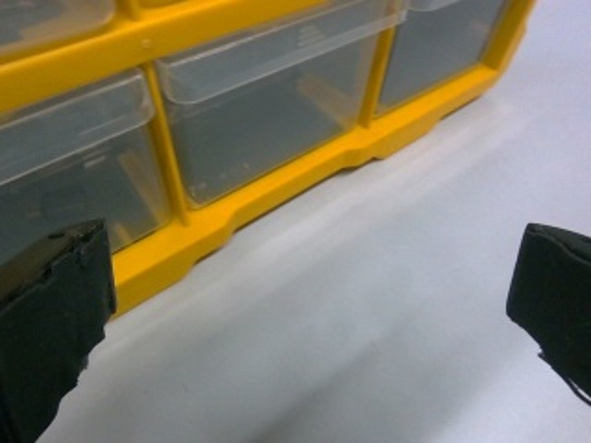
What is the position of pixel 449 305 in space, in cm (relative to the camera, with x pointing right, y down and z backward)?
(7.4, 4.1, -19.7)

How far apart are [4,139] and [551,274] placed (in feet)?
0.44

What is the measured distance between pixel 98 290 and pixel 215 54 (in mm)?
89

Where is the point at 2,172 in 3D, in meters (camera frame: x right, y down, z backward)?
(-0.082, -0.014, -0.107)

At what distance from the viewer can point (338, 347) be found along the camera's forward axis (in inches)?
7.08

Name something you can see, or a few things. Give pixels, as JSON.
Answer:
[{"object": "bottom-row clear drawer", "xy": [0, 202]}]

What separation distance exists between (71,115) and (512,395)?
0.20m

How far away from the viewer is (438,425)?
0.535ft

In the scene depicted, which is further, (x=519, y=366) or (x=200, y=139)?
(x=519, y=366)

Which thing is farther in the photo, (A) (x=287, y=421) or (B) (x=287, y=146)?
(B) (x=287, y=146)

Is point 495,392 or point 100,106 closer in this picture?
point 100,106

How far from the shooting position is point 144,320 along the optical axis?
18.0cm

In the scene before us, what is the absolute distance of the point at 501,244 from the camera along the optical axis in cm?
22.2

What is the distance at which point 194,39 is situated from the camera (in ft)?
0.41

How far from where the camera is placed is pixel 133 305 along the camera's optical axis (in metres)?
0.18

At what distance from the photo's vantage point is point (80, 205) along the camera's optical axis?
142 millimetres

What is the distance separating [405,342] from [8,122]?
171mm

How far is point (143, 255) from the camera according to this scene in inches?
6.85
